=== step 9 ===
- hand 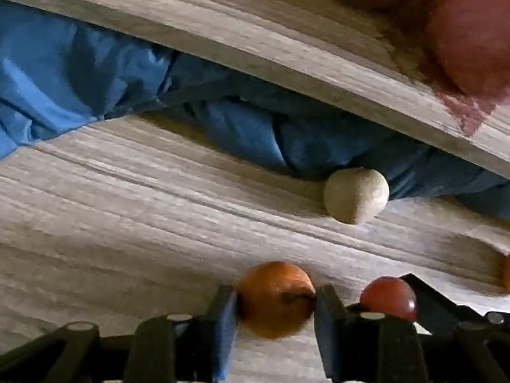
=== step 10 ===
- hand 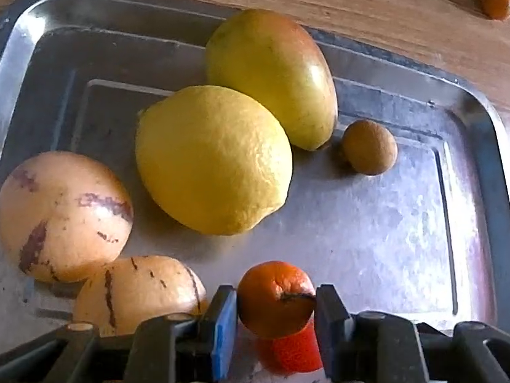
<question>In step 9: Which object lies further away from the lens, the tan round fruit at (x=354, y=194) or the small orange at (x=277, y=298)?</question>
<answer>The tan round fruit</answer>
